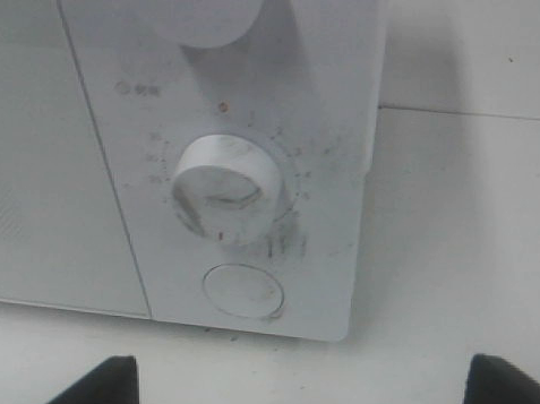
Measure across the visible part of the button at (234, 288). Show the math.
Physical span ~ 3.5 cm
Edges: (204, 281), (282, 301)
Apparent span = sqrt((282 - 204)**2 + (301 - 281)**2) = 81 px
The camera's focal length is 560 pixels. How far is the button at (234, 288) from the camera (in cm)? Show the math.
Depth = focal length * physical span / apparent span = 560 * 3.5 / 81 = 24.2 cm
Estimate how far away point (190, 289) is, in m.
0.250
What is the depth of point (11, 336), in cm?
28.3
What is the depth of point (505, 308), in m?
0.304
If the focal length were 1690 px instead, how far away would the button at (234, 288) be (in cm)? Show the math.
Depth = focal length * physical span / apparent span = 1690 * 3.5 / 81 = 73.0 cm
